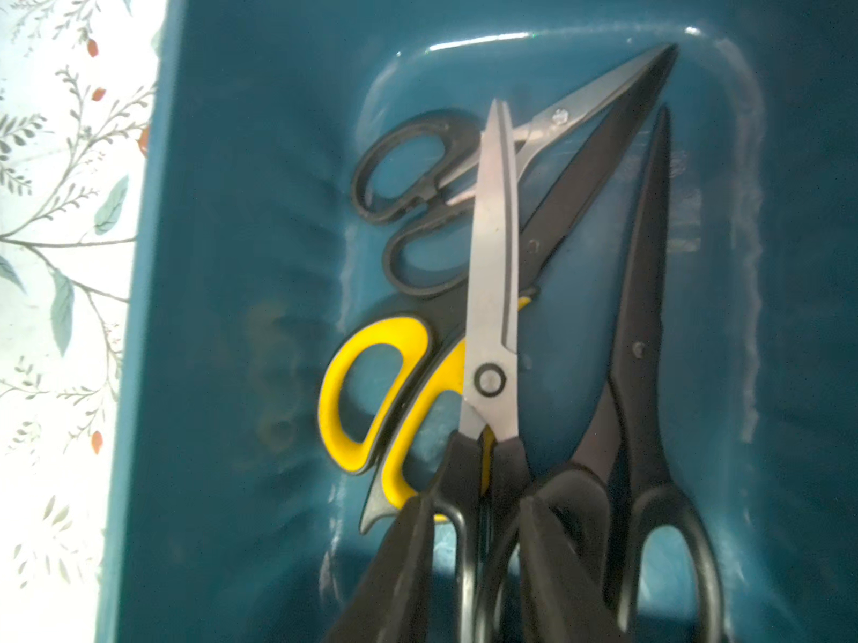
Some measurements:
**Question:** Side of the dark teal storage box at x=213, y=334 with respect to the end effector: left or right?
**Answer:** left

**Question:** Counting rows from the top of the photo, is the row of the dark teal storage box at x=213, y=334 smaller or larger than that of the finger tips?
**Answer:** smaller

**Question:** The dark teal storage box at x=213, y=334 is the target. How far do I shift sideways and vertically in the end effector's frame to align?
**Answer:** left by 7.2 cm, up by 4.0 cm

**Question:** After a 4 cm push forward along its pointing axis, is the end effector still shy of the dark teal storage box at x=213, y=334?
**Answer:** no

